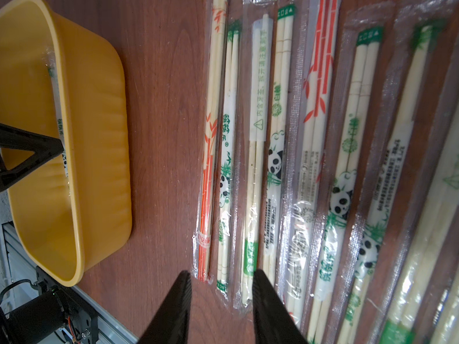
**Still short of the shallow yellow tray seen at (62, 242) after the jaws advance 8cm straight ahead?**
Yes.

**For the next grasp on the shallow yellow tray, shift left or shift right? Tell me briefly.**
Looks like left.

